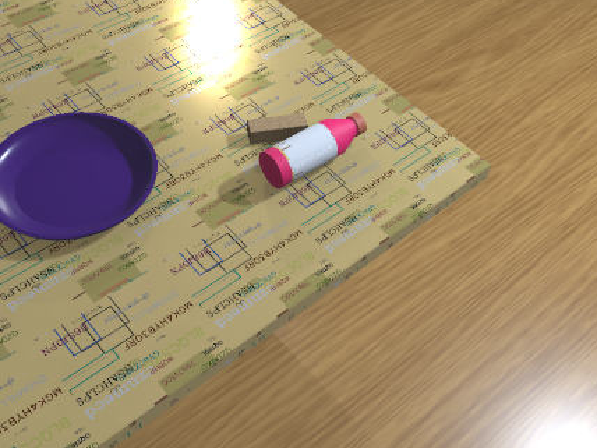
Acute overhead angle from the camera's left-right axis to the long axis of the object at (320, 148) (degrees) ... 38 degrees
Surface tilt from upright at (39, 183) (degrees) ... 90 degrees
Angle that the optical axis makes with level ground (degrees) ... 52 degrees
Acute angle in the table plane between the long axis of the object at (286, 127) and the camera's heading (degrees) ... 75 degrees
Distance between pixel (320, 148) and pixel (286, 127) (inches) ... 3 inches
